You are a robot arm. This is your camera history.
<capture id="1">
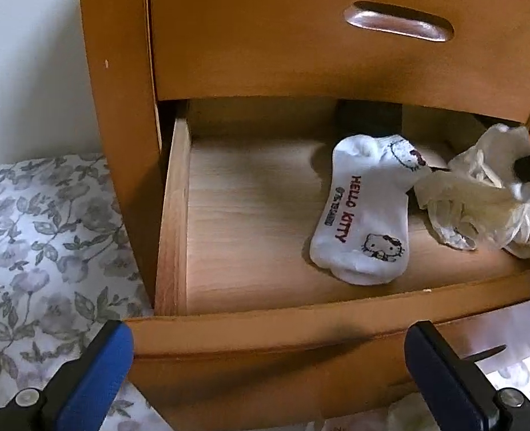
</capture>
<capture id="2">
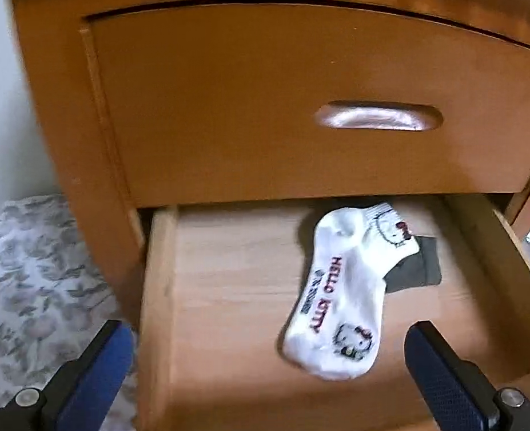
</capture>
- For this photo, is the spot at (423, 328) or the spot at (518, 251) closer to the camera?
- The spot at (423, 328)
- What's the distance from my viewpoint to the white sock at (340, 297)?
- About 31.3 cm
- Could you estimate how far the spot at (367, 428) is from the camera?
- About 23.4 cm
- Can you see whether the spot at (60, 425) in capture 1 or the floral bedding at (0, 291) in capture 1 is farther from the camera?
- The floral bedding at (0, 291) in capture 1
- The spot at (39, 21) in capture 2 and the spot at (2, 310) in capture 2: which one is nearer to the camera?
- The spot at (39, 21) in capture 2
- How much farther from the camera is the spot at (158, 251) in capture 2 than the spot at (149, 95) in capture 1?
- 4.2 cm
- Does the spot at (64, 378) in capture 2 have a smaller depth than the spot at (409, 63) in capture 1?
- Yes
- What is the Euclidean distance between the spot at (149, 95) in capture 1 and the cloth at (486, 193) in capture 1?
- About 28.3 cm
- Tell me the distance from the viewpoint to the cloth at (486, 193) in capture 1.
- About 25.7 cm
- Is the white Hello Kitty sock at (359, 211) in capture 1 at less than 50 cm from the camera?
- Yes
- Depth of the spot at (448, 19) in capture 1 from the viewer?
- About 22.4 cm
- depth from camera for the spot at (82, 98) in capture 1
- About 59.8 cm
